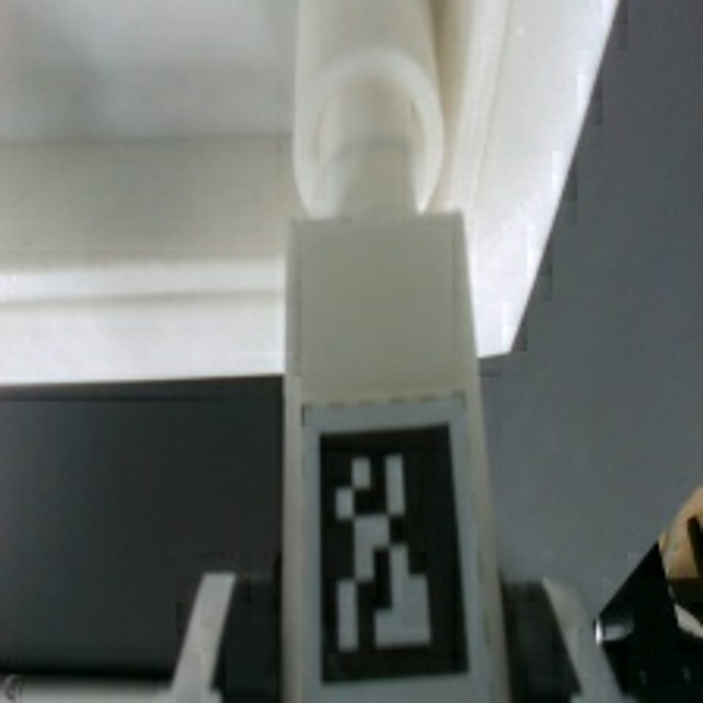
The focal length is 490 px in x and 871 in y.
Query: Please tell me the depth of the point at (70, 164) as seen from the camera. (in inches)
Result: about 5.4 inches
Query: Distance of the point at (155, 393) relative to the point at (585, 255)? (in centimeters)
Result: about 17.0 centimeters
